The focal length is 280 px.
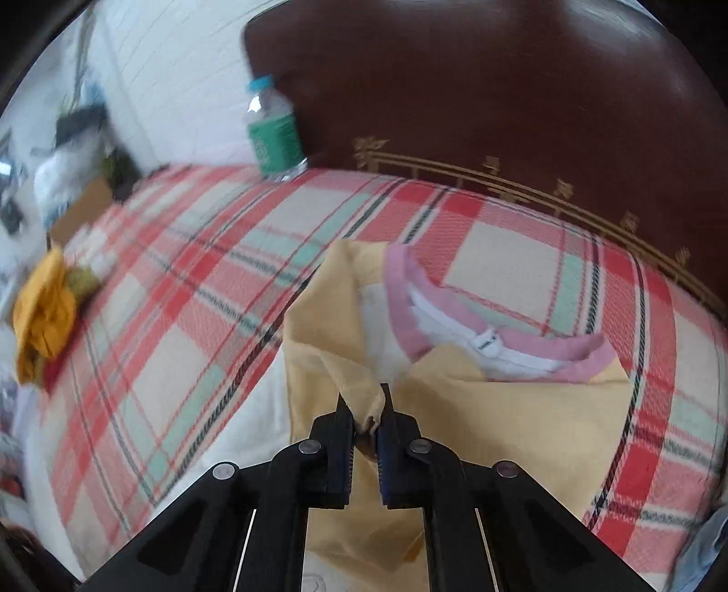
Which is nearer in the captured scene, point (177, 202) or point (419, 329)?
point (419, 329)

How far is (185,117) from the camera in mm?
405

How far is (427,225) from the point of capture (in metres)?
0.20

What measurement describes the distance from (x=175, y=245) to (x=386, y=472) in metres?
0.30

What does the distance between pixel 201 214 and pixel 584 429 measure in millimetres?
385

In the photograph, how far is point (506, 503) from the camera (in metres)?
0.05

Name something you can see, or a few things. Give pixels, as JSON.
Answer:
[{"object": "crumpled orange garment", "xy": [43, 314]}, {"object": "dark red headboard", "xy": [501, 91]}, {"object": "pink collar", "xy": [460, 328]}, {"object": "yellow sleeve", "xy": [351, 378]}, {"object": "water bottle", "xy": [273, 132]}]

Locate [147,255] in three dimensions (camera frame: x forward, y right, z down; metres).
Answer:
(0.252, -0.259, -0.077)

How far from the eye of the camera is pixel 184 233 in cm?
25.5

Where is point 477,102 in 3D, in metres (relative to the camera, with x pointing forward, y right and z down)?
(0.189, 0.104, -0.204)

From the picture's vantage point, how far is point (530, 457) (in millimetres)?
97

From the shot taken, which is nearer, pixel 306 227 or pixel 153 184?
pixel 306 227

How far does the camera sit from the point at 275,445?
0.12 metres

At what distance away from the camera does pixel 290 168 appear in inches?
11.58

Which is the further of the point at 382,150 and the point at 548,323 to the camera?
the point at 382,150

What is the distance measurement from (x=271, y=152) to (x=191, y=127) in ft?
1.20

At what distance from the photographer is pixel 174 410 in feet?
0.48
